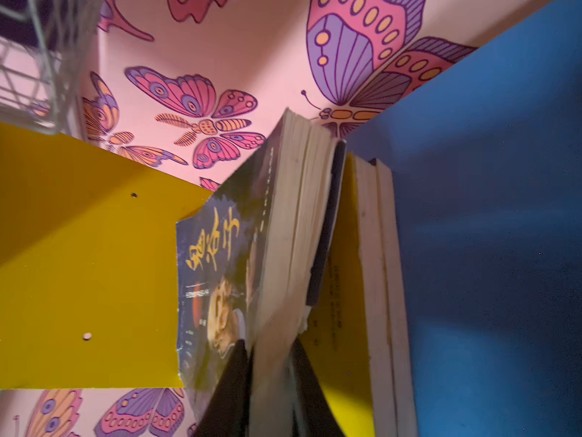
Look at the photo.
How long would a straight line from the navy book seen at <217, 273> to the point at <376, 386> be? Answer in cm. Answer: Around 9.4 cm
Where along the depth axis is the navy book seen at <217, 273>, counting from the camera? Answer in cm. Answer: Around 14.5 cm
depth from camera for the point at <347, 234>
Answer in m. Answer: Around 0.125 m
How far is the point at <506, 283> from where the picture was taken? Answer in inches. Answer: Around 4.1 in
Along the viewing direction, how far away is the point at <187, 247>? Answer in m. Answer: Around 0.231 m
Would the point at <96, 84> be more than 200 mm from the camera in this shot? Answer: Yes
